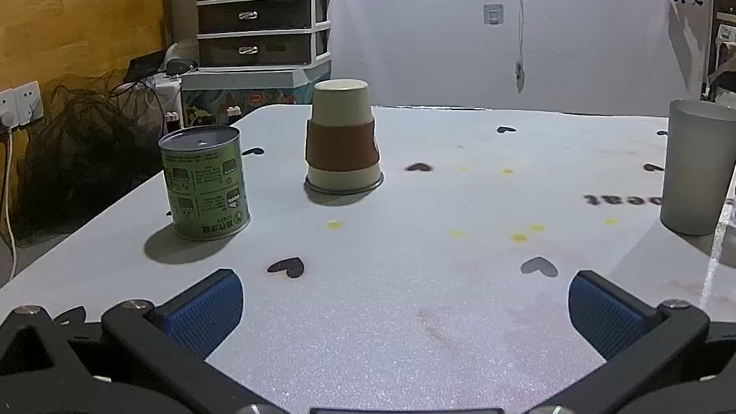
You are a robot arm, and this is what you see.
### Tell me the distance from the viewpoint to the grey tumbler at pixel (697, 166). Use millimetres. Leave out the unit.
369

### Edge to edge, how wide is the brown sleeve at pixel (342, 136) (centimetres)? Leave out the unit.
4

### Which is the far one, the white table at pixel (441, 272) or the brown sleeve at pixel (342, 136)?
brown sleeve

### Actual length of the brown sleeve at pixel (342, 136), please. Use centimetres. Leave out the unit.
7

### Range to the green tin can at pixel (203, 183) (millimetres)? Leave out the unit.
379

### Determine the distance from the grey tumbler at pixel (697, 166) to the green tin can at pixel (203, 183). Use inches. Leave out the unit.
16

